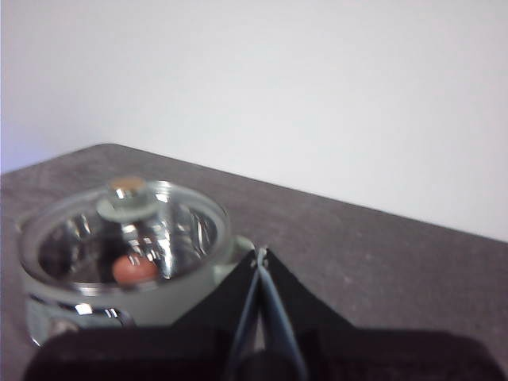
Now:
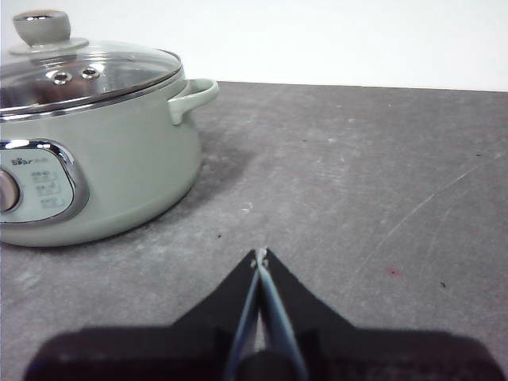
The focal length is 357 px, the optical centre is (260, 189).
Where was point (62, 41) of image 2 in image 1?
[140, 208]
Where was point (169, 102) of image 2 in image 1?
[214, 268]
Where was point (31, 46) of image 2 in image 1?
[116, 211]
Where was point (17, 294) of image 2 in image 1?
out of view
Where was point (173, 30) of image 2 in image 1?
[223, 132]
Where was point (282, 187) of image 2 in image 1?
hidden
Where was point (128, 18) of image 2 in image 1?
[187, 116]
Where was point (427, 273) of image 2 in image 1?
out of view
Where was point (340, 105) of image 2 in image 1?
[361, 234]
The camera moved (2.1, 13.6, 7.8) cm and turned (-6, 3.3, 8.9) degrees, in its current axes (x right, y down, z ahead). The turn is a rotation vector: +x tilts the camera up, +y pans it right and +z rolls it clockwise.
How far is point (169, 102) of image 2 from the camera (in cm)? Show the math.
Match in image 1: (214, 268)
Lens distortion: small
With the camera's turn undone = (214, 268) rotated by (6, -3.3, -8.9) degrees = (204, 238)
Shift in y = 238 - 102 = 136 px
Pixels from centre = 238 - 189 = 49 px
Depth = (focal length × move down - pixels from centre × move ahead) / shift = (357 × 13.6 - 49 × 7.8) / 136 = (4855.2 - 382.2) / 136 = 4473 / 136 = 32.9 cm
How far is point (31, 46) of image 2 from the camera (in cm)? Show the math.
Match in image 1: (116, 211)
Lens distortion: small
With the camera's turn undone = (116, 211) rotated by (6, -3.3, -8.9) degrees = (95, 198)
Shift in y = 198 - 46 = 152 px
Pixels from centre = 198 - 189 = 9 px
Depth = (focal length × move down - pixels from centre × move ahead) / shift = (357 × 13.6 - 9 × 7.8) / 152 = (4855.2 - 70.2) / 152 = 4785 / 152 = 31.5 cm
